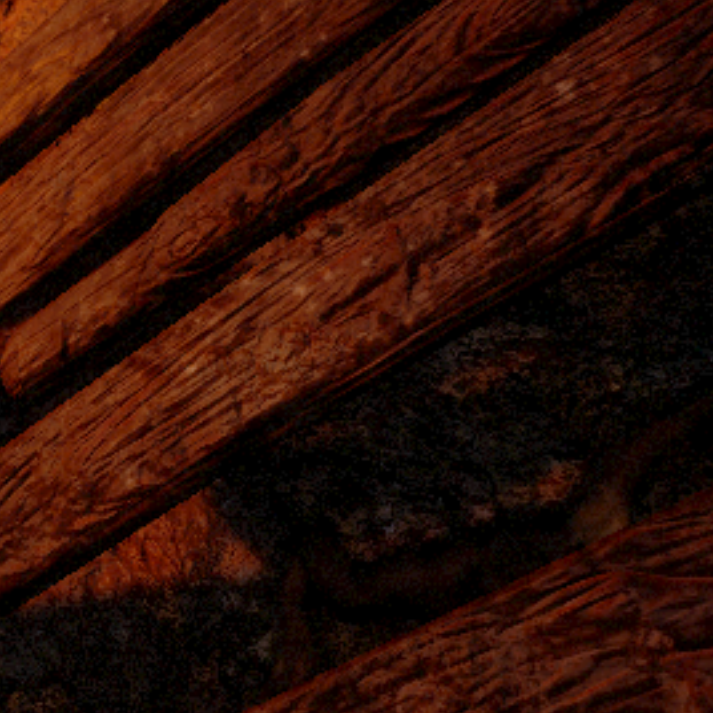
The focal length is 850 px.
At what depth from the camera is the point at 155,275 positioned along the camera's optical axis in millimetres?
1330

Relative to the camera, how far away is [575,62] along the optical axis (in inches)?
43.7

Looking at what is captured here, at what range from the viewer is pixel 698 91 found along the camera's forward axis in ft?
3.41

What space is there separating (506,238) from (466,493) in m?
0.54

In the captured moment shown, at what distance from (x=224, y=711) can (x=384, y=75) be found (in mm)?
1020

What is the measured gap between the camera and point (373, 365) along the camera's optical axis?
1.14 m

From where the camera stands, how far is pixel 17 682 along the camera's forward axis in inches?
59.2

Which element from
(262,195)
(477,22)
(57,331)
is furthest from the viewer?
(57,331)

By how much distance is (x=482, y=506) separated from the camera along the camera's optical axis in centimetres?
148

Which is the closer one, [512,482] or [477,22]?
[477,22]

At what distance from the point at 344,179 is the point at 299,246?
12 cm

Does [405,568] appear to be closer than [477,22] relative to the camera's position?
No

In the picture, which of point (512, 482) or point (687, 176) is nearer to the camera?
point (687, 176)

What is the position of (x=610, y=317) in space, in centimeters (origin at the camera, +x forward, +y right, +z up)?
(151, 40, 8)

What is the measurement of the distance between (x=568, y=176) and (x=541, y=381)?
1.67 ft

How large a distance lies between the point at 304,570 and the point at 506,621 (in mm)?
589

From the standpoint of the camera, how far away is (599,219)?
1.06m

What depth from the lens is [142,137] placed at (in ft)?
4.63

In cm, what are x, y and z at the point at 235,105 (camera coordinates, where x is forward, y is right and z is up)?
(134, -20, 42)

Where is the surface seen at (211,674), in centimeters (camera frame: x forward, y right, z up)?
(144, -25, -51)

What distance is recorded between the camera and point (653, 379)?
1462 millimetres

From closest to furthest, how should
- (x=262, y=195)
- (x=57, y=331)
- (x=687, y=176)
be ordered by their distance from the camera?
(x=687, y=176) < (x=262, y=195) < (x=57, y=331)

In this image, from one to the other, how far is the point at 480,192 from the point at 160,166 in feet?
1.84
